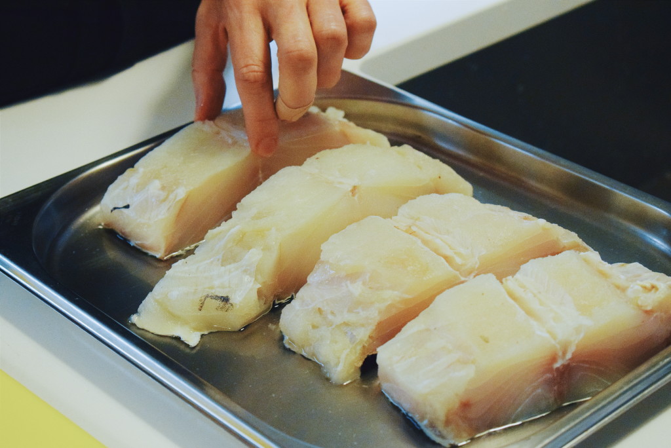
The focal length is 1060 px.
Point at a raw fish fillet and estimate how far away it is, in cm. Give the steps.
Position in the image: (284, 235)
Edges: (139, 327), (419, 152)
Size in the image = sqrt((419 - 139)**2 + (327 - 152)**2) = 330 px
True size ~ 16.0 cm
Depth = focal length * true size / size in the image = 1060 * 16.0 / 330 = 51.4 cm
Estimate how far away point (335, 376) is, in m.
0.465
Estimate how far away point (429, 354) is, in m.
0.439
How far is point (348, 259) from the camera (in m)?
0.479
